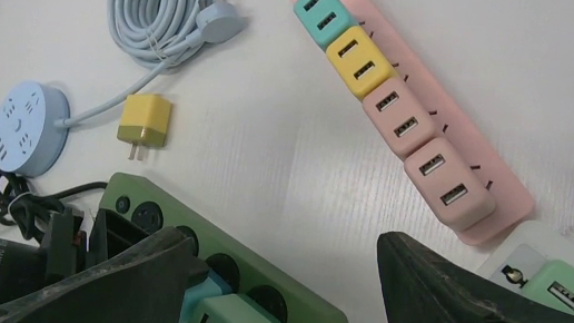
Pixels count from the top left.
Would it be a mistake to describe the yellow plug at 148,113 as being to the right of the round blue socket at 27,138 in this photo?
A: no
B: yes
A: no
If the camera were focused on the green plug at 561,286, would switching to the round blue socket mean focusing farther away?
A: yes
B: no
A: yes
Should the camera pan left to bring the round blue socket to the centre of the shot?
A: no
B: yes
B: yes
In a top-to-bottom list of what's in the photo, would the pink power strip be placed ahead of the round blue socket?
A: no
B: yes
A: no
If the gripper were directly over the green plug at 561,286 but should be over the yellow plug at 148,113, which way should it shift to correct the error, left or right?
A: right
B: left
B: left
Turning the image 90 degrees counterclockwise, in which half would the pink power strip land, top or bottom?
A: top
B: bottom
A: top
